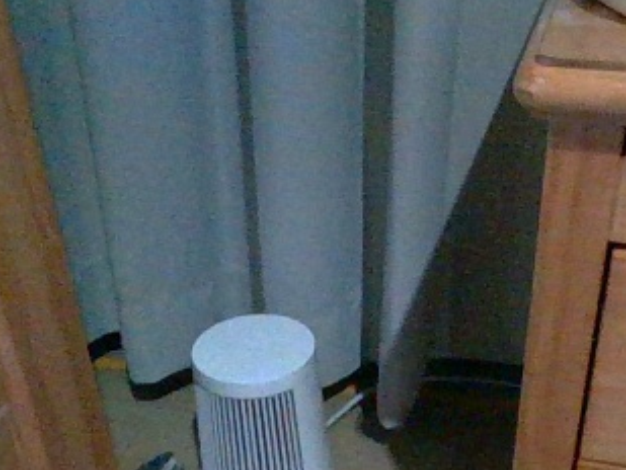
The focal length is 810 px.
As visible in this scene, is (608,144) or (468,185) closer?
(608,144)

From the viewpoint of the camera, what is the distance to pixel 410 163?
0.714 m

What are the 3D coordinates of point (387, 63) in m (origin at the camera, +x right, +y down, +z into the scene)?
(0.067, -0.148, 0.722)

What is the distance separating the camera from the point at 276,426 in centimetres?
72.8

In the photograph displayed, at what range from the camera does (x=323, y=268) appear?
31.04 inches

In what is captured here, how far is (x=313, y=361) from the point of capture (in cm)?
74.5

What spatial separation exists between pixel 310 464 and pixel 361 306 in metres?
0.171

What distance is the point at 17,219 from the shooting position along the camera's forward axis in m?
0.394

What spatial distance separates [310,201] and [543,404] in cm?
37.1

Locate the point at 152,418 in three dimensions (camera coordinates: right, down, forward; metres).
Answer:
(-0.175, 0.204, 0.913)

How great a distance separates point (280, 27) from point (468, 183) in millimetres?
236

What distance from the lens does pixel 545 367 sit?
1.392 feet

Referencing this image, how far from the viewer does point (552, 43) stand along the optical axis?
1.297 ft

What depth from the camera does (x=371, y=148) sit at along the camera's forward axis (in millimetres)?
777

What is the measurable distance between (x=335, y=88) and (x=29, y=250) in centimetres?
37.5

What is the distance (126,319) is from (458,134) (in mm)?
373

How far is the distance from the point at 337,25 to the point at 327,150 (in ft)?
0.359

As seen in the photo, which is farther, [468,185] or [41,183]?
[468,185]

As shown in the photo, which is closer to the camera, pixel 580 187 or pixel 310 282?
pixel 580 187

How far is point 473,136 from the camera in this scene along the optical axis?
0.773 meters

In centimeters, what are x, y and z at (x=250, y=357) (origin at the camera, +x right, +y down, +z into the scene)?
(-5.6, 11.2, 74.5)
